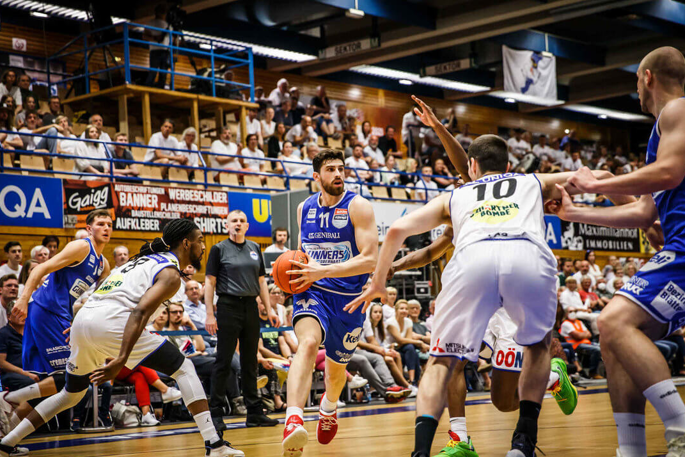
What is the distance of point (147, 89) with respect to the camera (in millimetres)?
16531

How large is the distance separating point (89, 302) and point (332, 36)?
18176mm

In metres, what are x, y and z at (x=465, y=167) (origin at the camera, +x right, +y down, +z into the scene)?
(0.85, -0.42, 5.44)

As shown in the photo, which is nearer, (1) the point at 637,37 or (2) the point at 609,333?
(2) the point at 609,333

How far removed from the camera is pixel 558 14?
766 inches

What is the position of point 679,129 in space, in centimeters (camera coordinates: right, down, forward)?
(153, -45, 358)

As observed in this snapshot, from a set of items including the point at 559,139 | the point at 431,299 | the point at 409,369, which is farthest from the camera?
the point at 559,139

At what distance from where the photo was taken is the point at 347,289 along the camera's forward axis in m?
5.64

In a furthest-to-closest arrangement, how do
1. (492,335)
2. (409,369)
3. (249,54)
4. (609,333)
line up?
1. (249,54)
2. (409,369)
3. (492,335)
4. (609,333)

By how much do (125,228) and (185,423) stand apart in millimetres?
4571

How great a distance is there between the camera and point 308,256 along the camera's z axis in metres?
5.45

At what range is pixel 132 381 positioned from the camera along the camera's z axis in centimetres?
941

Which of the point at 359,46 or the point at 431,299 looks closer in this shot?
the point at 431,299

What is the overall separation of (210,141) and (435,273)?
6076 mm

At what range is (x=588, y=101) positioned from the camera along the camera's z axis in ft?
90.4

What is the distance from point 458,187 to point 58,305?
431 cm

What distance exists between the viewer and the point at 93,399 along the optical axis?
8881mm

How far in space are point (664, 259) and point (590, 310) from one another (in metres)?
12.2

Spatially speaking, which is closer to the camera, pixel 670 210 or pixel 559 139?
pixel 670 210

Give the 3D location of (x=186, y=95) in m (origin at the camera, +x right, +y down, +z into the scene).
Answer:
(-3.40, -2.89, 17.11)

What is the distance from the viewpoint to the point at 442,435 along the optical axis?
6.73 meters

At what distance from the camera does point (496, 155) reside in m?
4.28

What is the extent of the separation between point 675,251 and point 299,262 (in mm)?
2411
